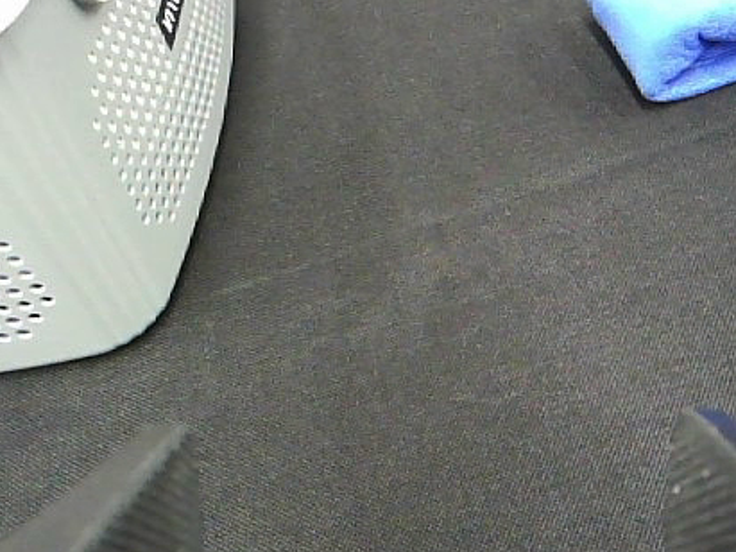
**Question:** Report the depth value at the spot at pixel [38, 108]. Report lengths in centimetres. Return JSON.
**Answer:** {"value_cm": 34.1}

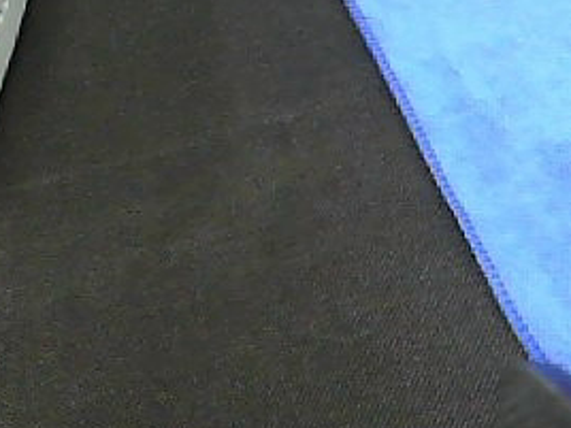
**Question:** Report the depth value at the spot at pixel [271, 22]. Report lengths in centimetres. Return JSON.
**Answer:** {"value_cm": 51.1}

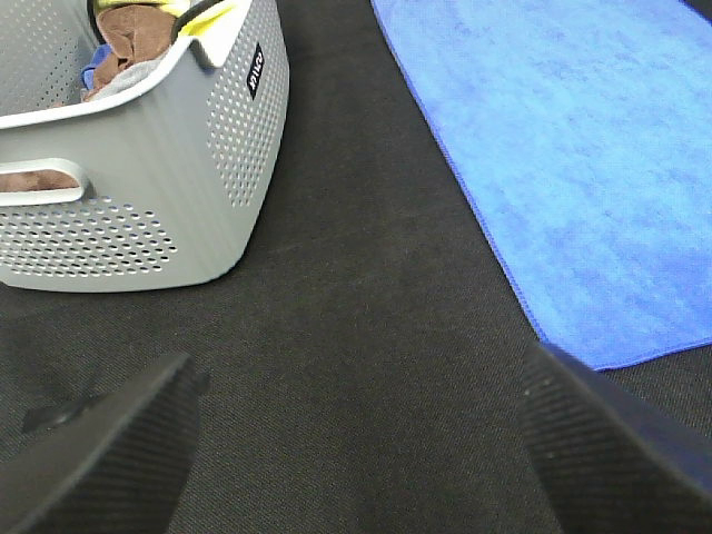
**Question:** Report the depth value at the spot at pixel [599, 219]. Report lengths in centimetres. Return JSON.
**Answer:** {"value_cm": 44.5}

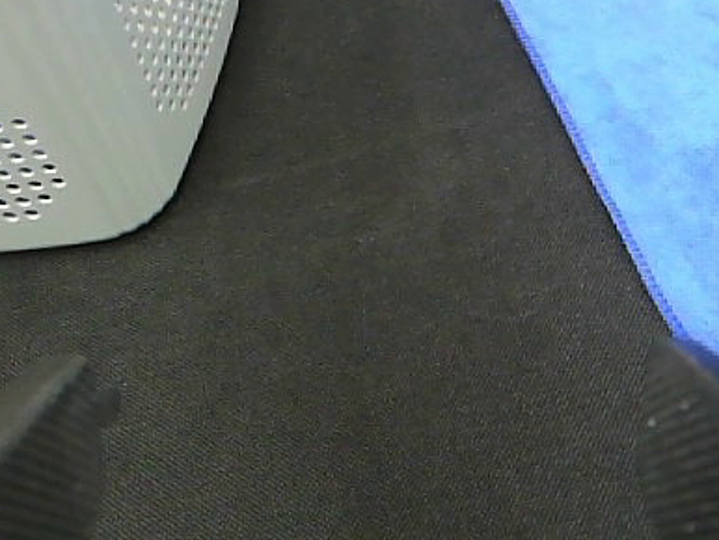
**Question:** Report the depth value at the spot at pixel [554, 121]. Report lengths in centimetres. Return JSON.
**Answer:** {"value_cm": 46.0}

